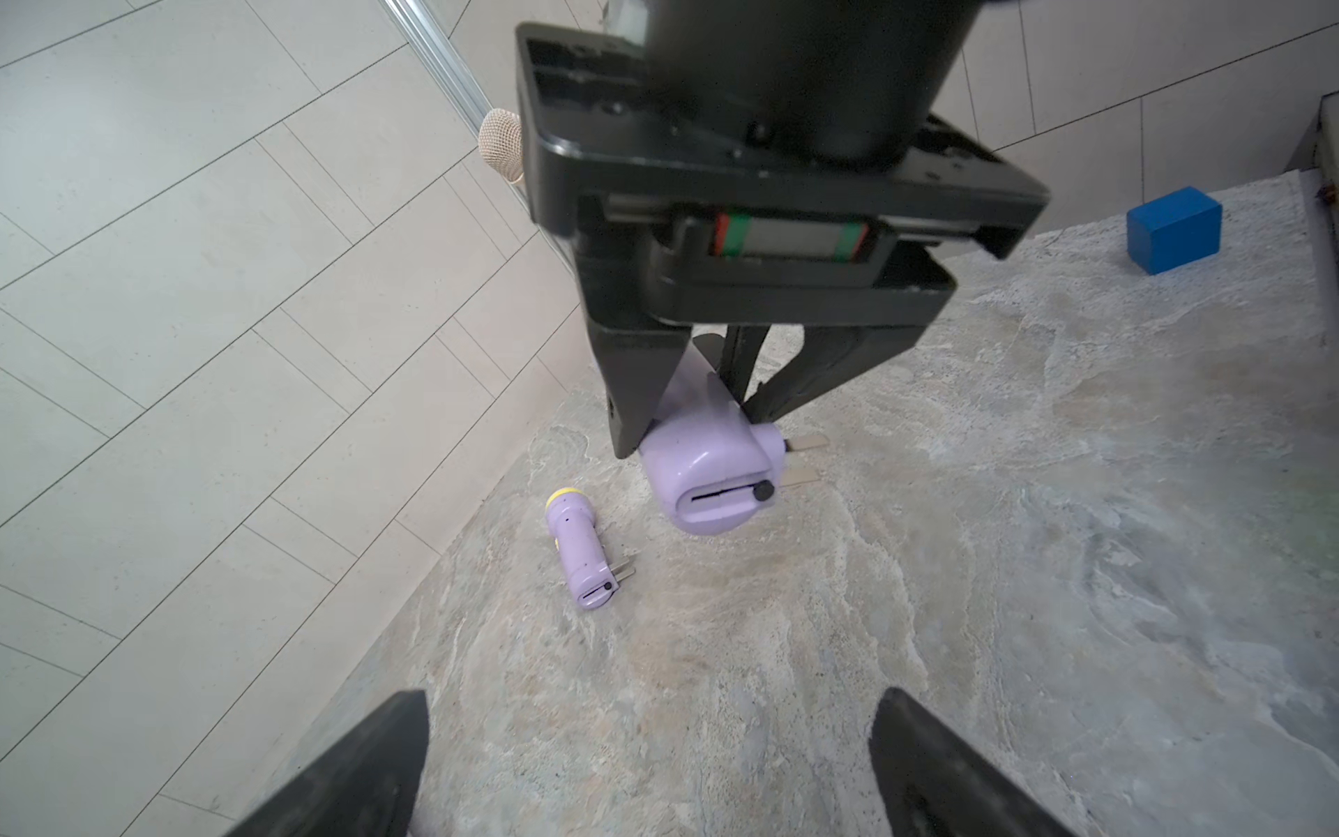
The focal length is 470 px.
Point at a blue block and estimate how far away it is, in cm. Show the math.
Location: (1174, 228)
Endpoints: (1163, 196), (1186, 263)
Size in pixels = √((1186 − 1163)² + (263 − 196)²) = 71 px
Physical size ≈ 4.0 cm
Depth = focal length × physical size / size in pixels = 470 × 4.0 / 71 = 26.5 cm
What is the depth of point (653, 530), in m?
0.402
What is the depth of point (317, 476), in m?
0.562
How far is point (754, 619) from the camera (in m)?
0.291
